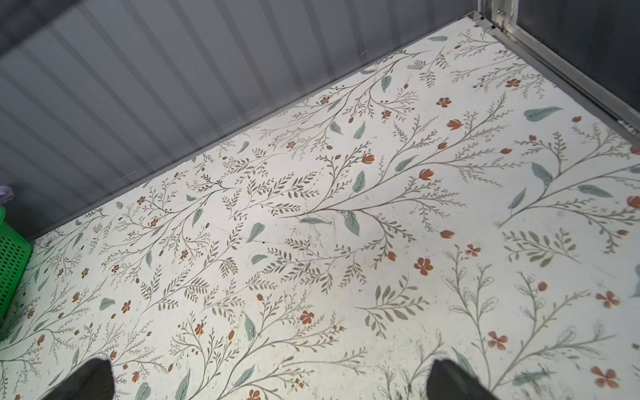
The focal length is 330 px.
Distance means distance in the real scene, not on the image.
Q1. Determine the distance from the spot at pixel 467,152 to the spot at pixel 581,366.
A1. 0.206 m

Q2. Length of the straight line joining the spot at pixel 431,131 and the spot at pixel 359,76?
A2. 0.165 m

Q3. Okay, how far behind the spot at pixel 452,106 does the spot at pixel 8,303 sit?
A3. 0.078 m

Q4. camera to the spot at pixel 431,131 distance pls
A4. 0.424 m

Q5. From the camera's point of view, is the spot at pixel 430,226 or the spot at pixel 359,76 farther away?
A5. the spot at pixel 359,76

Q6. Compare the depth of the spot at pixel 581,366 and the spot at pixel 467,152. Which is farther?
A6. the spot at pixel 467,152

